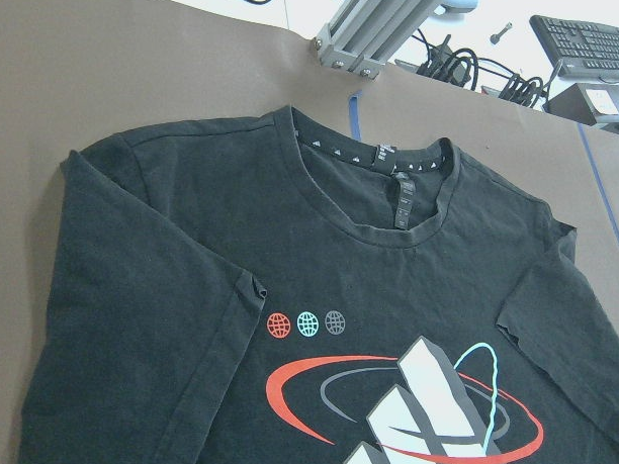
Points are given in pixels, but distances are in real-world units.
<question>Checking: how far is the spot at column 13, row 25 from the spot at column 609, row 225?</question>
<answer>662 millimeters.</answer>
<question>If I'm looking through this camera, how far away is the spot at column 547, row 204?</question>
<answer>536 millimeters.</answer>
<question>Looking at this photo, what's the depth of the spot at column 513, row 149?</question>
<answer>555 millimeters.</answer>
